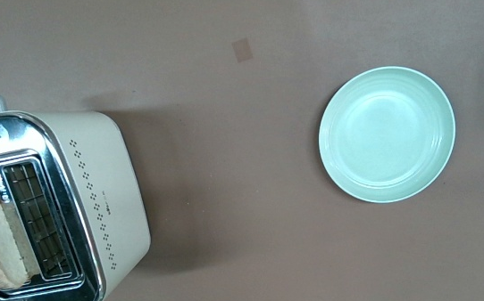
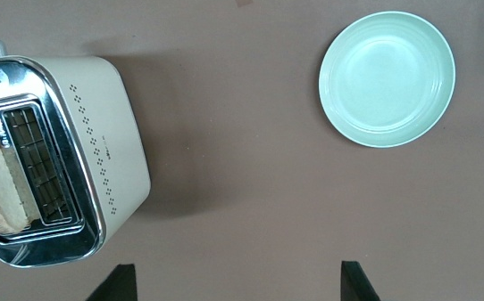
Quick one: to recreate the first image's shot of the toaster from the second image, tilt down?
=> No
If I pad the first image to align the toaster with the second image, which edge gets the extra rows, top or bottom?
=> Bottom
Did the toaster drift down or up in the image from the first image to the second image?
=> Up
